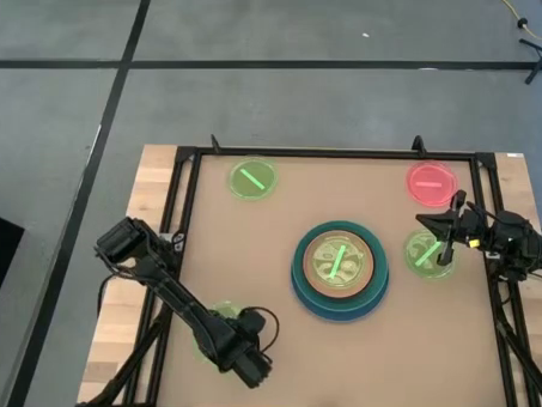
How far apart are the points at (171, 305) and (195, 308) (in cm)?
4.1
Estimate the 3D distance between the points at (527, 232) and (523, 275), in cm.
18.4
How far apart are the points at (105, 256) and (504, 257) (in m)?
0.866
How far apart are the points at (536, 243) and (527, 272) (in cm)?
10.0
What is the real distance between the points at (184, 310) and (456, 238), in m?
0.600
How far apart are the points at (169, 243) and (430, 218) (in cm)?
64.2
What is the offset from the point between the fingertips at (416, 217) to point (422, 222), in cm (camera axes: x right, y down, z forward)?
1.2, 1.1, -0.7
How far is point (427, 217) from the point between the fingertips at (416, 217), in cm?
2.5
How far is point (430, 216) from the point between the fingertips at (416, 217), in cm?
3.0
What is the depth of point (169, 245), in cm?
94.2
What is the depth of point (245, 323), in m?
0.860
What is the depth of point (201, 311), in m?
0.687
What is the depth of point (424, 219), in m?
0.897
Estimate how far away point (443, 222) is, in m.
0.903
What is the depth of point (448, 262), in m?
0.847
